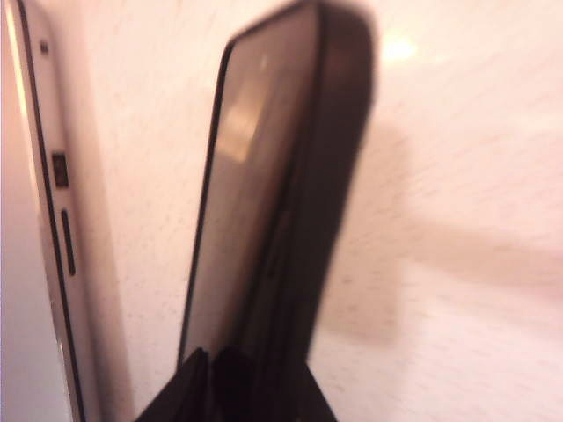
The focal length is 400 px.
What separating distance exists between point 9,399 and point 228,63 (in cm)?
17.4

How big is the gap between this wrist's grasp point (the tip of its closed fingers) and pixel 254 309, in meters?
0.039

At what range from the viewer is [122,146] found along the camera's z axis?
158mm

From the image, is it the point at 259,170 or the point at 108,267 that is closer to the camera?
the point at 259,170

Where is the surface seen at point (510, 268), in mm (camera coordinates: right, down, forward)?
(63, 16, 112)

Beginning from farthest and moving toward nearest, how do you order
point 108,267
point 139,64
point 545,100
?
point 108,267
point 139,64
point 545,100

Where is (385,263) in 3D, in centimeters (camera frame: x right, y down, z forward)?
(3.1, 1.7, 12.5)

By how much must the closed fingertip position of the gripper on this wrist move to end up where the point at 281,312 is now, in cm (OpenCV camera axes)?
(0.7, -0.3, 3.7)

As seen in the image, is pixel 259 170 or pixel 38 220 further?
pixel 38 220

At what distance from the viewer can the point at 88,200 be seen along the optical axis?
16.7cm

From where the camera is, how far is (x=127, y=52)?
150mm

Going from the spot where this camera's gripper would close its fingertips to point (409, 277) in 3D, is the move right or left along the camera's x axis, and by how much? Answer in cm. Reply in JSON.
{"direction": "right", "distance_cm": 4.7}

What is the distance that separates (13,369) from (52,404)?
0.025 m

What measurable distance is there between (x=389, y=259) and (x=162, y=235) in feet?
0.285

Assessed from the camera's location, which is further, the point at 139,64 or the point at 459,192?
the point at 139,64

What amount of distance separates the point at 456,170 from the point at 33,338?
0.171 m

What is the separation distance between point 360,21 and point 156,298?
0.413 ft

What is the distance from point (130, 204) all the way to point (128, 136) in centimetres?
2.7

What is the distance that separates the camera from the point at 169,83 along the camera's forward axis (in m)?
0.145

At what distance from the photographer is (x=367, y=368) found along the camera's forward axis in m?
0.132

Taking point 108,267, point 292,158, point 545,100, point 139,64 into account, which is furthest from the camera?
point 108,267

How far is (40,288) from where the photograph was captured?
157 millimetres

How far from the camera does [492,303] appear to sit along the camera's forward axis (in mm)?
116

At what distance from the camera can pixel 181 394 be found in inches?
3.17

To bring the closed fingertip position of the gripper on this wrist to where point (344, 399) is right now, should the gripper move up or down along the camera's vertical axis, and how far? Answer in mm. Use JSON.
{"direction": "down", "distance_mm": 28}

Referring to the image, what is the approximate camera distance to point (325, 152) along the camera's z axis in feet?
0.404

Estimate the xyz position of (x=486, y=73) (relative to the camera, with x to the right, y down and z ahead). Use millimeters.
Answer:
(53, -36, 107)
